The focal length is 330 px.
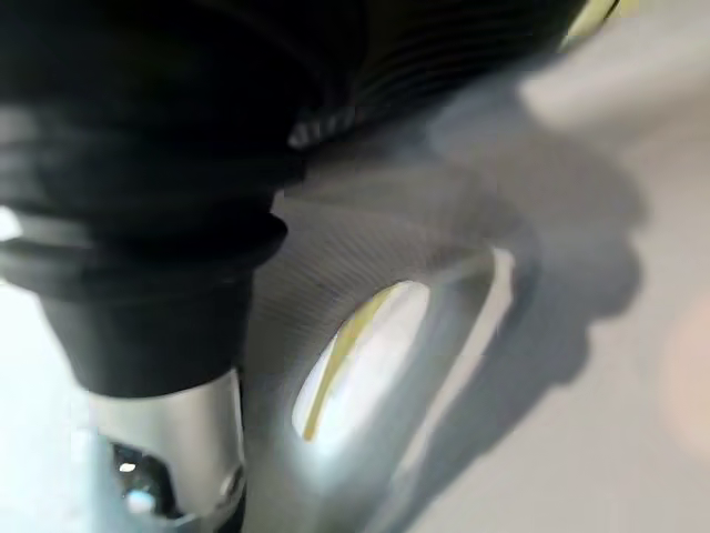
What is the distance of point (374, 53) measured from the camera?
0.213 ft

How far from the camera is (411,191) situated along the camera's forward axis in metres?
0.087

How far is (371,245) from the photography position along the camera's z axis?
0.096 metres

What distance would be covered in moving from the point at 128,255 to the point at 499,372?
12.7 centimetres

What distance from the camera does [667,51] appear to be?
72 mm

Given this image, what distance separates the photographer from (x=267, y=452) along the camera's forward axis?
11.1 centimetres

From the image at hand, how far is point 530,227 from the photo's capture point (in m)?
0.107

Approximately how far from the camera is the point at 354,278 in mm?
102

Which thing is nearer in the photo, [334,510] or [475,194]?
[475,194]

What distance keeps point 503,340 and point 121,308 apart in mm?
128

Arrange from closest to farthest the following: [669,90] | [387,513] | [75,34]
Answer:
1. [75,34]
2. [669,90]
3. [387,513]

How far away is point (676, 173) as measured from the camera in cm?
12.9

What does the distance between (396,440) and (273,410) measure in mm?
47

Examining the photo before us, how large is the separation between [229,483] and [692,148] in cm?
18.3

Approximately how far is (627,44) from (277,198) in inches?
3.35

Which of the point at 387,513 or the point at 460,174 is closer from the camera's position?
the point at 460,174

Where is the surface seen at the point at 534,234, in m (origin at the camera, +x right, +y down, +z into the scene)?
(0.062, -0.015, 0.110)

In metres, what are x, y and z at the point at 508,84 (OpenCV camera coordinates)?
(0.037, -0.044, 0.076)

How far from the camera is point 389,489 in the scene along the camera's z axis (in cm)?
11.7

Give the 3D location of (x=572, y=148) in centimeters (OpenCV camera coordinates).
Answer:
(6.0, -3.4, 8.8)

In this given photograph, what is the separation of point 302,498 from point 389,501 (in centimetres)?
3.0

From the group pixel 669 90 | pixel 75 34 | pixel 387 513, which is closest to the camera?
pixel 75 34

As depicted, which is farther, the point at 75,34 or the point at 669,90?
the point at 669,90
